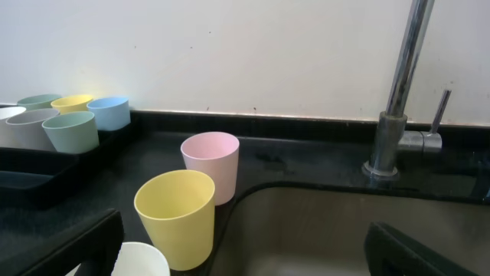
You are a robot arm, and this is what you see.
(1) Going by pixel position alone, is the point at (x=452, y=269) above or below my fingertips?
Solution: The point at (x=452, y=269) appears below the fingertips in the image.
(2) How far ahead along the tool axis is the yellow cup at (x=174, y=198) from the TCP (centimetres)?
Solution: 14.6 cm.
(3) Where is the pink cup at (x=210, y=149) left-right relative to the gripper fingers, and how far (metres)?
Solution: Looks like 0.054 m to the left.
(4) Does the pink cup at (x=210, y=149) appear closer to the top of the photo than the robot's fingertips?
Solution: Yes.
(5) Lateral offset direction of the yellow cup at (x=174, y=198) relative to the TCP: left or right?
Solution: Looks like left.
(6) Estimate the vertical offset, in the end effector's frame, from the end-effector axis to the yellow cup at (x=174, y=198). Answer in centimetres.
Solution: Go 11.5 cm down.
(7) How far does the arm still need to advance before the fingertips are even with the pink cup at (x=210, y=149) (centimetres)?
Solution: Approx. 24.8 cm.
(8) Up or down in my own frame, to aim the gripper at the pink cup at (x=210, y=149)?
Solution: Move down.
